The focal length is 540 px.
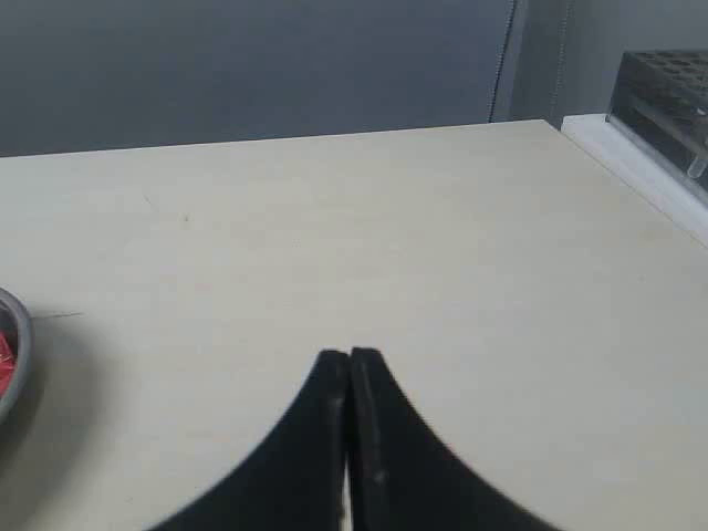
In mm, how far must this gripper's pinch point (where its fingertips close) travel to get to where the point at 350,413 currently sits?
29

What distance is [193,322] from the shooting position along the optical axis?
0.399 meters

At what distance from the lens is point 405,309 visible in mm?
409

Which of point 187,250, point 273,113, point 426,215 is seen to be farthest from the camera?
point 273,113

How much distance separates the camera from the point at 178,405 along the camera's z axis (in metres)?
0.338

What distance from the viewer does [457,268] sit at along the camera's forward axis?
45.0 cm

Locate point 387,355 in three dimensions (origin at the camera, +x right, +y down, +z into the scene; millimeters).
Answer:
(24, 77, 370)

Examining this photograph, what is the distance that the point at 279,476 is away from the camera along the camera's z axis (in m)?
0.070

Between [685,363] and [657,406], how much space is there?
49mm

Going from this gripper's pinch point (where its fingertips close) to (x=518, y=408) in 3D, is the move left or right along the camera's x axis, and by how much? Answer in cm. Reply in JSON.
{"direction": "right", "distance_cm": 10.2}

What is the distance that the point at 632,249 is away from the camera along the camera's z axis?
0.470 m

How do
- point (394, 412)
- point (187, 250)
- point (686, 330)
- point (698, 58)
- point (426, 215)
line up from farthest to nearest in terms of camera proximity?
point (698, 58), point (426, 215), point (187, 250), point (686, 330), point (394, 412)

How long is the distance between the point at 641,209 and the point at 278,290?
35.3cm

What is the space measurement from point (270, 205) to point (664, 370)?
355mm

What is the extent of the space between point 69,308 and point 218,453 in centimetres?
18.4

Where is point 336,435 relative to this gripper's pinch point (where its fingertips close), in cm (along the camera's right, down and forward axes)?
(-0.2, -0.2, -3.7)

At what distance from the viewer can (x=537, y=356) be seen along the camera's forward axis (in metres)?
0.369

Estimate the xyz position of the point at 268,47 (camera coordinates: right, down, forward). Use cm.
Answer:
(-13.5, -31.5, 88.4)

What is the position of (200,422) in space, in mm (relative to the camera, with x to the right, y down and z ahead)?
(-90, 108, 328)

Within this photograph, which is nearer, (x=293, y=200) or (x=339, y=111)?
(x=293, y=200)

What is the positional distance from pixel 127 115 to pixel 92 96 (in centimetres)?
5.8

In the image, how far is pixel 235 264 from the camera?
455 mm

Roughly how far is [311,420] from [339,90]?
2.963 feet

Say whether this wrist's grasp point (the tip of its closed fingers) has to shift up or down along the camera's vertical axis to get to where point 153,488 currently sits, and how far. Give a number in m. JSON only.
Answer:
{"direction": "down", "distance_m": 0.099}

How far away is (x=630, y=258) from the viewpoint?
46.0 centimetres

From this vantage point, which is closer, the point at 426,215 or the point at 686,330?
the point at 686,330

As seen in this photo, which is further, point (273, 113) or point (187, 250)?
point (273, 113)
